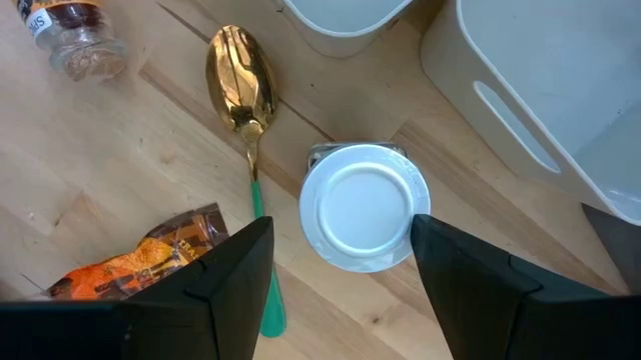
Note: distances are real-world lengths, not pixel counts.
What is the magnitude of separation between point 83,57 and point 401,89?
183 mm

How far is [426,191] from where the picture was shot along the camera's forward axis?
0.109 metres

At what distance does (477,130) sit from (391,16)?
113 mm

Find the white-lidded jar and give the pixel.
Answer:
(363, 206)

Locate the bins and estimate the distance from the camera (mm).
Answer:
(561, 91), 204 mm

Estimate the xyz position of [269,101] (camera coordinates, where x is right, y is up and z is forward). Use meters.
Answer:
(-0.029, 0.046, 0.194)

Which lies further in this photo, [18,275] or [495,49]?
[18,275]

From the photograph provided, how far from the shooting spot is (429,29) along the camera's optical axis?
0.183 meters

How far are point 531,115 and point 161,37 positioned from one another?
0.209m

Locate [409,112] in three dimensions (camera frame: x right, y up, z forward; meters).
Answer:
(0.058, 0.042, 0.208)

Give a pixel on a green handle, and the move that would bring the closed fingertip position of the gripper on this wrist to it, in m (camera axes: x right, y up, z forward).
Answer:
[272, 309], offset (-0.042, -0.073, 0.118)

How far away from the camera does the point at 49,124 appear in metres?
0.214

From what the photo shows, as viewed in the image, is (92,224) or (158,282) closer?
(158,282)

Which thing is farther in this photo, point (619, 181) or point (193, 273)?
point (619, 181)

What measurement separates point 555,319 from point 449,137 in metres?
0.173

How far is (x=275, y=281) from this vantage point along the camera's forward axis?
8.84 inches

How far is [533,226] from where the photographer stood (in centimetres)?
21.7

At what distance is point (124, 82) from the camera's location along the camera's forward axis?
8.25 inches

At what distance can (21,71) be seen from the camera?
21.0 centimetres

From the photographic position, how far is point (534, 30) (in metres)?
0.199
